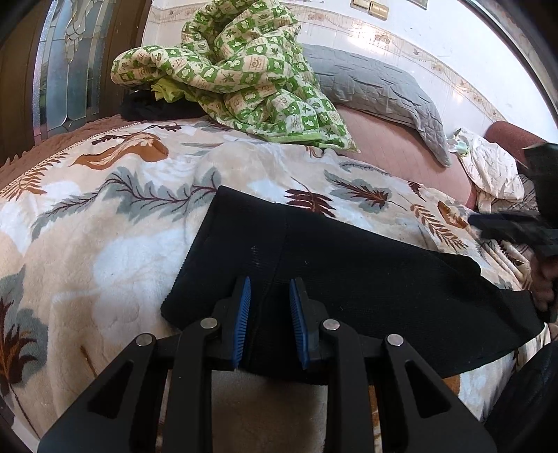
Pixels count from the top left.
- What depth does the camera see the crumpled green-and-white checked quilt seen at [244, 77] at?
A) 21.0 centimeters
B) 61.3 centimeters
C) 104.9 centimeters
D) 35.9 centimeters
- D)
- For the point at [254, 256] and the point at [206, 348], whose distance to the camera is larger?
A) the point at [254, 256]
B) the point at [206, 348]
- A)
- depth from camera for the black knit pants seen at [349, 275]
A) 26.4 centimeters
B) 14.9 centimeters
C) 8.5 centimeters
D) 4.8 centimeters
- B)
- Is the grey quilted pillow seen at [377, 87] more in the foreground than the point at [103, 198]?
A) No
B) Yes
- A)
- Which object, the point at [284, 51] or the point at [404, 266], has more distance to the camera?
A) the point at [404, 266]
B) the point at [284, 51]
- B)
- Please compare the point at [358, 117] and the point at [130, 131] and say which is nearer to the camera.
A) the point at [358, 117]
B) the point at [130, 131]
- B)
- The black knit pants seen at [349, 275] to the grey quilted pillow seen at [377, 87], how far?
A) 125.3 centimeters
B) 59.4 centimeters
- B)
